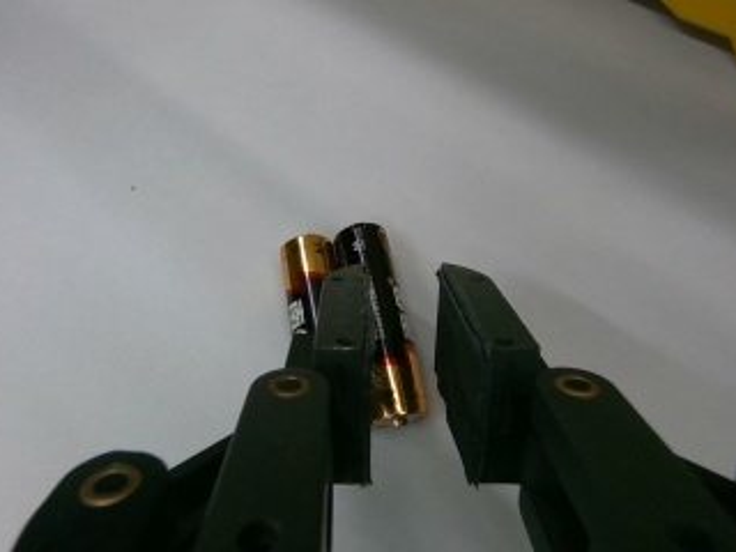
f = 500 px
closest between the spot at (727, 336) and the spot at (254, 405)	spot at (254, 405)
range the spot at (493, 256) to the spot at (619, 86) (centimetres)	7.1
viewer distance to the spot at (132, 396) (centimetres)	12.6
lens-to-spot at (493, 256) distance (centimetres)	13.2
distance between the spot at (254, 405) and the spot at (104, 410) (centimetres)	8.1
lens-to-spot at (132, 426) distance (centimetres)	12.2
the spot at (619, 86) camera distance (centimetres)	15.2
